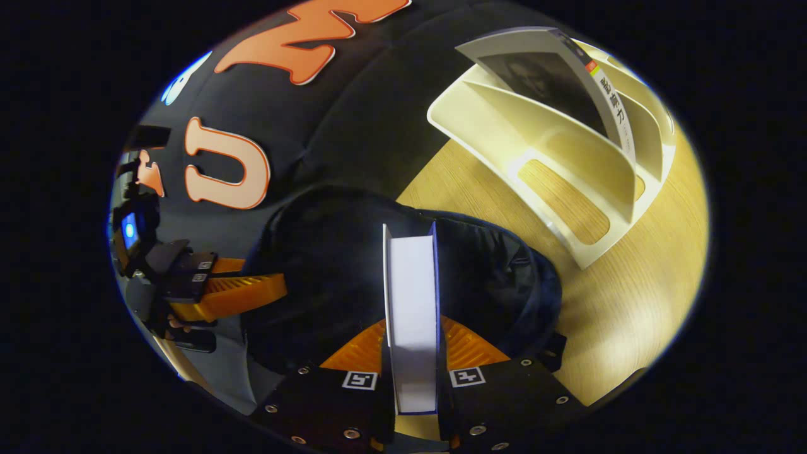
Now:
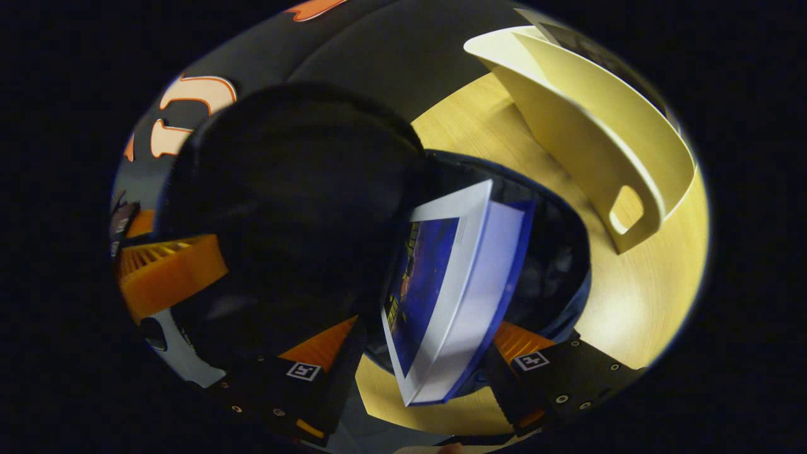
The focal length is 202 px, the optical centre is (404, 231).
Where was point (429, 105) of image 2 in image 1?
[429, 157]
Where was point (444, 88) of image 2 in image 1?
[438, 141]
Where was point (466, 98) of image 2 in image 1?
[456, 148]
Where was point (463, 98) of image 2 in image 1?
[454, 148]
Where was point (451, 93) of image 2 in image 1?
[445, 145]
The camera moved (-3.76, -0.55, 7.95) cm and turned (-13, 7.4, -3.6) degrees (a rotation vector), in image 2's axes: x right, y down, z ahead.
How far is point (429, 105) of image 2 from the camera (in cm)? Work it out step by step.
Match in image 1: (429, 157)
Lens distortion: too large to triangulate
Depth ≈ 35.4 cm
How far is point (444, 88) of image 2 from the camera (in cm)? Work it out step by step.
Match in image 1: (438, 141)
Lens distortion: too large to triangulate
Depth ≈ 32.9 cm
